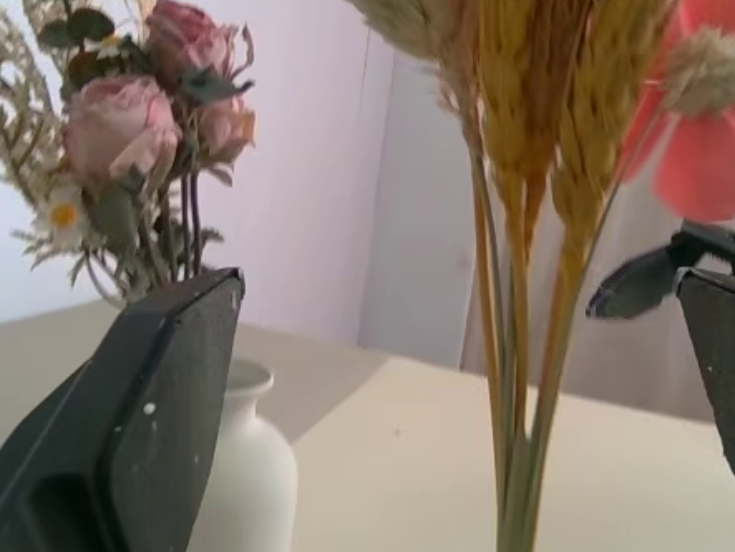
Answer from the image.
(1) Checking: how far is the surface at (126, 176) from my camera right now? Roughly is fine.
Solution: Around 9 in.
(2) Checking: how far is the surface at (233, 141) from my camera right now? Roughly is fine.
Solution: Around 11 in.
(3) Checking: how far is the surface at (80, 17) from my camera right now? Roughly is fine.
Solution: Around 10 in.
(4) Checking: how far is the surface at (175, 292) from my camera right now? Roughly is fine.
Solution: Around 3 in.
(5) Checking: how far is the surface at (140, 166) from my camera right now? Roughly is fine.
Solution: Around 9 in.
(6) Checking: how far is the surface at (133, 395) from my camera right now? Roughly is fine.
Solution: Around 3 in.
